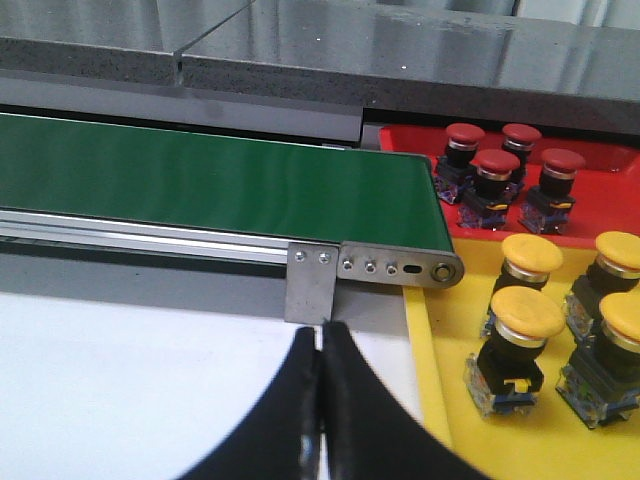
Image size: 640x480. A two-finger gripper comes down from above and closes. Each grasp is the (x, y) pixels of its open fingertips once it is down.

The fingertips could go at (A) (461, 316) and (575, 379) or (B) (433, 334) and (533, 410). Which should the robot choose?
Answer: A

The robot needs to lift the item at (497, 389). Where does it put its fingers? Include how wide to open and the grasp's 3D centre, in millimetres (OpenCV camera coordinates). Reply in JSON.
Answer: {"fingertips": [[461, 325], [570, 372]], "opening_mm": 60, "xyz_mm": [111, 68, 280]}

